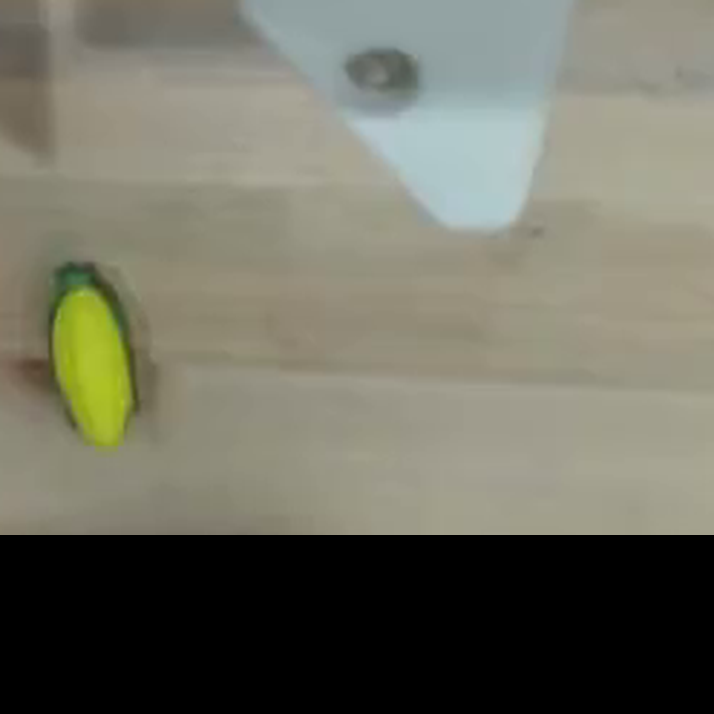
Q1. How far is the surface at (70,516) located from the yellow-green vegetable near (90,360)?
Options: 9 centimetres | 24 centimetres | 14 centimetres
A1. 14 centimetres

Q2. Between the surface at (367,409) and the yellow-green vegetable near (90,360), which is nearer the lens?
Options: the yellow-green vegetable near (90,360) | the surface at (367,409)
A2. the yellow-green vegetable near (90,360)

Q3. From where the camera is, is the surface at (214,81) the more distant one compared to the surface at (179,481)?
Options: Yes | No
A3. No

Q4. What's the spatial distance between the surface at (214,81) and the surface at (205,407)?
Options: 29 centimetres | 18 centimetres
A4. 18 centimetres

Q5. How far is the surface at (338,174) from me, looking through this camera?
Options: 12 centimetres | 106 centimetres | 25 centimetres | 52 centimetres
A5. 52 centimetres

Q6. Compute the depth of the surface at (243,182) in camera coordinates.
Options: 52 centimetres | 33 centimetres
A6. 52 centimetres

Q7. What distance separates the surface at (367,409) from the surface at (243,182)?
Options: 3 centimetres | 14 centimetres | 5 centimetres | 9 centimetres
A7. 14 centimetres

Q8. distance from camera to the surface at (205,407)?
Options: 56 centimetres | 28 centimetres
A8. 56 centimetres

